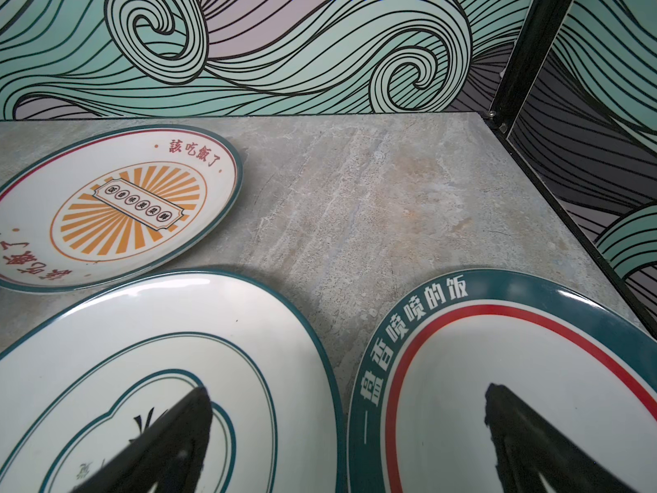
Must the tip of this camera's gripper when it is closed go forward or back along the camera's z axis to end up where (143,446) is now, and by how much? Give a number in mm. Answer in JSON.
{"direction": "back", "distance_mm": 26}

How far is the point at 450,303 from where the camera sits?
192 mm

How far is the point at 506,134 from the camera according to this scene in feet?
1.269

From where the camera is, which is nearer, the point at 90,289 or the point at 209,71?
the point at 90,289

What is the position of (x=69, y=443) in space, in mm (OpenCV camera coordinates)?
(-137, 97, 155)

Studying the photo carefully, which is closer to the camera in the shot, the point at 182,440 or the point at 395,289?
the point at 182,440

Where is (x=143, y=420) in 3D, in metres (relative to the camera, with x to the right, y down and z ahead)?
(-0.103, 0.091, 0.161)

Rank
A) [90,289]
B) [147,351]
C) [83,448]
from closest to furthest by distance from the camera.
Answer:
[83,448] < [147,351] < [90,289]

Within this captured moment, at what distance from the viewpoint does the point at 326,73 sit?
1.252 feet

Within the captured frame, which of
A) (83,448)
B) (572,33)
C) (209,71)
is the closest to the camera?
(83,448)

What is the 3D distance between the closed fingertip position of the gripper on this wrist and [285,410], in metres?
0.084

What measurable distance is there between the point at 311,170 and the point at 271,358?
0.651ft

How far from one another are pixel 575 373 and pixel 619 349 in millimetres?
30

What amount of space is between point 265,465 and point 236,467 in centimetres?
1.5

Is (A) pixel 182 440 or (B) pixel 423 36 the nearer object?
(A) pixel 182 440

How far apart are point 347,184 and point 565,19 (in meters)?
0.307

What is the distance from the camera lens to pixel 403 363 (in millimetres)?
172

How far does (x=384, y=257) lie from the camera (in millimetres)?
233

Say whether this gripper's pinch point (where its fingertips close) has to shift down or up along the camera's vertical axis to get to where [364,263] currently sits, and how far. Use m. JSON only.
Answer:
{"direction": "up", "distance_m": 0.037}

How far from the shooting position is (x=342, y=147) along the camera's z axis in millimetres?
345

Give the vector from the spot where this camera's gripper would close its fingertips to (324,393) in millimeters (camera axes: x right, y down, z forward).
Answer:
(-8, 28, 63)

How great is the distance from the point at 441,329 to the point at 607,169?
25.0 cm

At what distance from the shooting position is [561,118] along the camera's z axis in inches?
12.01

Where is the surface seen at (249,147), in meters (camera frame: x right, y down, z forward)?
(-0.093, -0.111, 0.337)

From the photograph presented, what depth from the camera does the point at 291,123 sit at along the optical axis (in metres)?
0.382

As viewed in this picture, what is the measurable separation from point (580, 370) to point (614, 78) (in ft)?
0.879

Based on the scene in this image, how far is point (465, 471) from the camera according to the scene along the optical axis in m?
0.147
